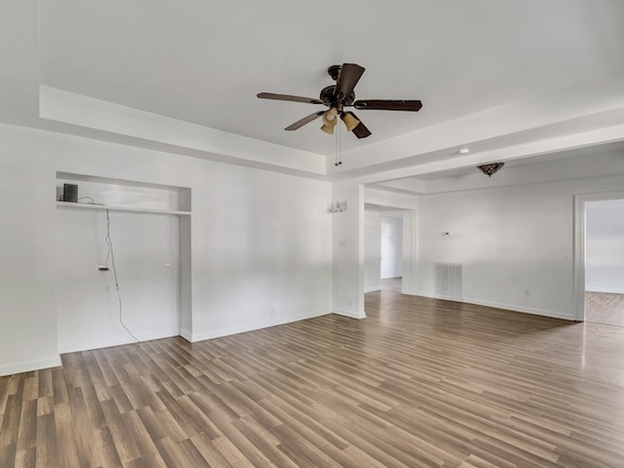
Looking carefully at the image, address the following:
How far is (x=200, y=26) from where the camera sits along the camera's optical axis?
229 cm

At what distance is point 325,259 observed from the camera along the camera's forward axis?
21.0ft

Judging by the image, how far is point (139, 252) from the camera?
4493 mm

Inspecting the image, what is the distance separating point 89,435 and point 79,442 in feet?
0.26

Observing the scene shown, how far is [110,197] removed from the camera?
4243 mm

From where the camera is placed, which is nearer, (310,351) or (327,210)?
(310,351)

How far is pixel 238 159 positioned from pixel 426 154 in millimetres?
2678

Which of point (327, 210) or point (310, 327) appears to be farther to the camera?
point (327, 210)

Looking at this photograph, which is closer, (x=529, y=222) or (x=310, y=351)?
(x=310, y=351)

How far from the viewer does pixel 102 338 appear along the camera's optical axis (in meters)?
4.17

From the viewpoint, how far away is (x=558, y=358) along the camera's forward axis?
4014mm

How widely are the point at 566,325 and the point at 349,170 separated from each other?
15.0 ft

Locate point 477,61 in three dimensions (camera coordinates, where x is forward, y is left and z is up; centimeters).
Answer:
(278, -141, 147)

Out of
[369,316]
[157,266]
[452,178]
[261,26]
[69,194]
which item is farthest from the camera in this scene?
[452,178]

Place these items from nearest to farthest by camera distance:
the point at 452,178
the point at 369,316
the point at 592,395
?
the point at 592,395
the point at 369,316
the point at 452,178

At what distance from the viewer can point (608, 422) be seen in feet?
8.54

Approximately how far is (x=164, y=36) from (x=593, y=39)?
10.7 ft

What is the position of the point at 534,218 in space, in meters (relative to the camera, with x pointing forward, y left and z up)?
(6.53, -4.44, 0.32)

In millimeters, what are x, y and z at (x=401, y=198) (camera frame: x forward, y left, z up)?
(8198, -2261, 901)

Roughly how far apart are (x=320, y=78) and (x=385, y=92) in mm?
730

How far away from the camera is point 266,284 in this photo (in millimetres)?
5443

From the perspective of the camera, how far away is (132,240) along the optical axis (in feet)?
14.5

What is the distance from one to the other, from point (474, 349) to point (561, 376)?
0.99 meters
